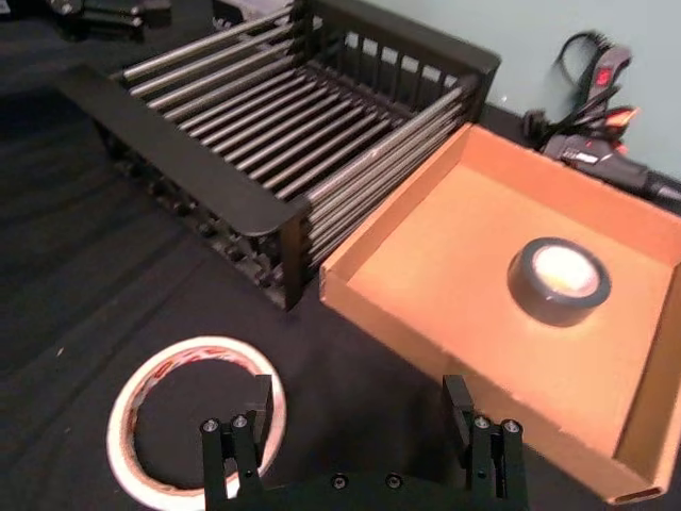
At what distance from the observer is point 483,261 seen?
31.4 cm

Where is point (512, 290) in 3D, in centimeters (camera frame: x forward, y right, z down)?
(29.3, 11.8, 2.0)

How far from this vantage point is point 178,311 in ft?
0.905

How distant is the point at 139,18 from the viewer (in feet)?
0.994

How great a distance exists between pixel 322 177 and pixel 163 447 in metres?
0.233

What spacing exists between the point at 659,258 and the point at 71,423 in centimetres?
41.5

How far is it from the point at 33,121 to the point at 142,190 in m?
0.158

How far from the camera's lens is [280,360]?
10.17 inches

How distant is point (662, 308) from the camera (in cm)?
29.6

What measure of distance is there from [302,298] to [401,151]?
123mm

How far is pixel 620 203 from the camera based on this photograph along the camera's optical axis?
1.035 ft

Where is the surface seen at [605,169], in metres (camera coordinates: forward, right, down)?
(0.359, 0.227, -0.079)

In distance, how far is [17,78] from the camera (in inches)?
17.50

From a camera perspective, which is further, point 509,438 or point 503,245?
point 503,245

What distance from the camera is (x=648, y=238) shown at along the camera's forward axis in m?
0.318

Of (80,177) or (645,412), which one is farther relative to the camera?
(80,177)

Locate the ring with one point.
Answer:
(198,417)

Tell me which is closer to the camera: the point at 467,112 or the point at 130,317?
the point at 130,317
